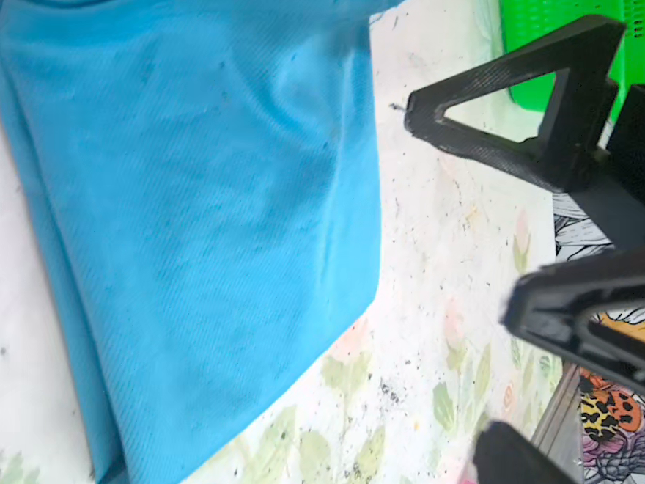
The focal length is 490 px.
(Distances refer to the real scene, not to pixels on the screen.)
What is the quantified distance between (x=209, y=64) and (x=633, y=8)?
2.036 feet

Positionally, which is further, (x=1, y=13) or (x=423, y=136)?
(x=423, y=136)

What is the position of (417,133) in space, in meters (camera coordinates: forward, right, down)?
(0.203, 0.036, -0.042)

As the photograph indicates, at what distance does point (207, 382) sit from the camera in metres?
0.193

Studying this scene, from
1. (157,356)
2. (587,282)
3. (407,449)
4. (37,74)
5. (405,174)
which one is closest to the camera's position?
(587,282)

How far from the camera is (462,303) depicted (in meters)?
0.463

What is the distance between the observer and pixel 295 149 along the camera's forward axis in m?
0.204

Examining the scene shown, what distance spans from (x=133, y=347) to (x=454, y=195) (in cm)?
32.6

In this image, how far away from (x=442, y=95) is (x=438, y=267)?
24.0 centimetres

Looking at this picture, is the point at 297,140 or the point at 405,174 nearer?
the point at 297,140

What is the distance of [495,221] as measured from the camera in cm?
51.5

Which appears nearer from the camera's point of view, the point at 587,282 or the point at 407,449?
the point at 587,282

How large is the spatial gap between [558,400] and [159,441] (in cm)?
67.3

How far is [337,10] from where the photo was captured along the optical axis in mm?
190

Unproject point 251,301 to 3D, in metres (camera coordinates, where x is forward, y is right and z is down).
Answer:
(0.204, -0.031, 0.022)

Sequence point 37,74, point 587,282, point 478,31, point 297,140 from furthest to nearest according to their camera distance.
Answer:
point 478,31 → point 297,140 → point 37,74 → point 587,282

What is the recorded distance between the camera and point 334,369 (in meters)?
0.310

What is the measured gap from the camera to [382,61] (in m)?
0.329

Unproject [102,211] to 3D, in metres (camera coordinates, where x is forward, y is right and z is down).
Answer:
(0.158, -0.075, -0.010)

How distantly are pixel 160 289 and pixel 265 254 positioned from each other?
0.046 metres

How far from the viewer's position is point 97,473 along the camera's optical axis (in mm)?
186

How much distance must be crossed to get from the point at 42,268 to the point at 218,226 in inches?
2.55

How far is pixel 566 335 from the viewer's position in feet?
0.412
